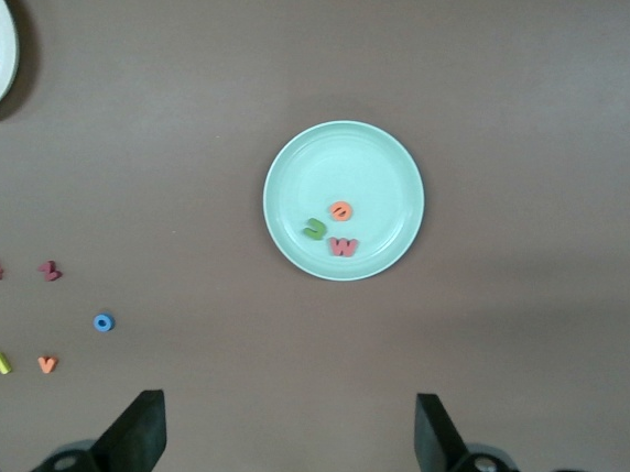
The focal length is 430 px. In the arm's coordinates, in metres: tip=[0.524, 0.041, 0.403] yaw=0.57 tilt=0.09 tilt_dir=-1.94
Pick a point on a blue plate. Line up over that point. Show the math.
Blue plate: pixel (352, 163)
Spot straight below the gripper: (333, 242)
Offset right in the picture ≈ 0.026 m
Offset up in the picture ≈ 0.100 m
Picture right, in the arm's axes = (cos(yaw), sin(yaw)) = (cos(0.57), sin(0.57)) = (0.842, 0.540)
Picture up, in the arm's axes = (-sin(yaw), cos(yaw)) = (-0.540, 0.842)
Move = offset right * picture right + offset up * picture up = 0.026 * (0.842, 0.540) + 0.100 * (-0.540, 0.842) = (-0.032, 0.098) m
Goal = tip + move = (0.524, 0.041) + (-0.032, 0.098) = (0.492, 0.139) m
Length of the move = sqrt((-0.032)^2 + 0.098^2) = 0.103 m
Already lined up (within 0.02 m)? 0.103 >= 0.02, so no
